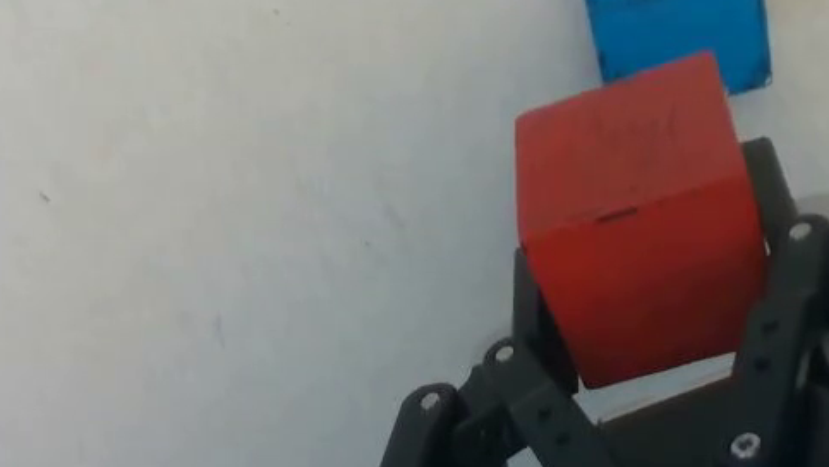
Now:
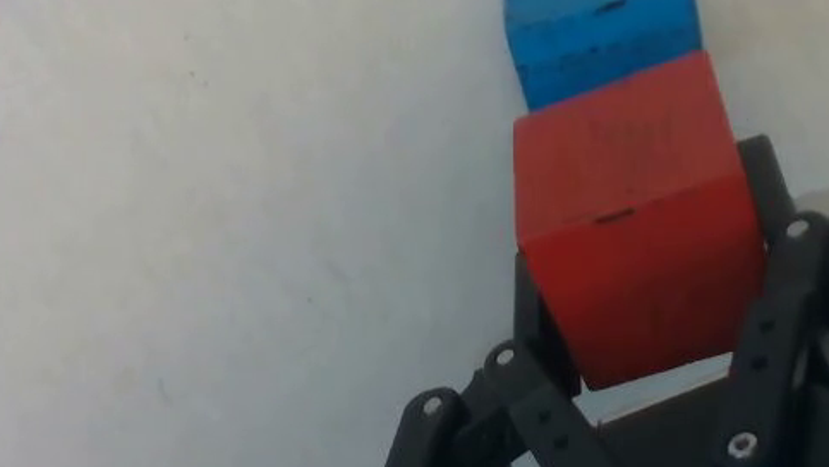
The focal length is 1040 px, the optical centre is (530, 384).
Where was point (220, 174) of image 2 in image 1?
[292, 113]
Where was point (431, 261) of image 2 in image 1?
[484, 213]
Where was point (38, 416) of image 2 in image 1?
[96, 349]
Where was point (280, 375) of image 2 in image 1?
[330, 321]
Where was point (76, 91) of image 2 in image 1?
[165, 23]
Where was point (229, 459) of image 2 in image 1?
[273, 405]
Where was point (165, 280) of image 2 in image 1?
[230, 217]
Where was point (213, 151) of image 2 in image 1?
[288, 90]
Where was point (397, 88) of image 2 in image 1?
[466, 36]
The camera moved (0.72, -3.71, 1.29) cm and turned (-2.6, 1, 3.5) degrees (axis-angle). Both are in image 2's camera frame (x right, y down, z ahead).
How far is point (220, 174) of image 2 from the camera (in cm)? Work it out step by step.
Match in image 1: (292, 113)
Lens distortion: small
Corrected for the turn = (292, 113) rotated by (2.6, -1, -3.5) degrees = (252, 77)
Shift in y = 77 - 174 = -97 px
Pixels from centre = 77 - 384 = -307 px
Depth = (focal length * move down - pixels from centre * move ahead) / shift = (1040 * (-3.71) - (-307) * 1.29) / (-97) = (-3858.4 - (-396.03)) / (-97) = -3462.37 / (-97) = 35.7 cm
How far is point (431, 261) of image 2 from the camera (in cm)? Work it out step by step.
Match in image 1: (484, 213)
Lens distortion: small
Corrected for the turn = (484, 213) rotated by (2.6, -1, -3.5) degrees = (453, 168)
Shift in y = 168 - 261 = -93 px
Pixels from centre = 168 - 384 = -216 px
Depth = (focal length * move down - pixels from centre * move ahead) / shift = (1040 * (-3.71) - (-216) * 1.29) / (-93) = (-3858.4 - (-278.64)) / (-93) = -3579.76 / (-93) = 38.5 cm
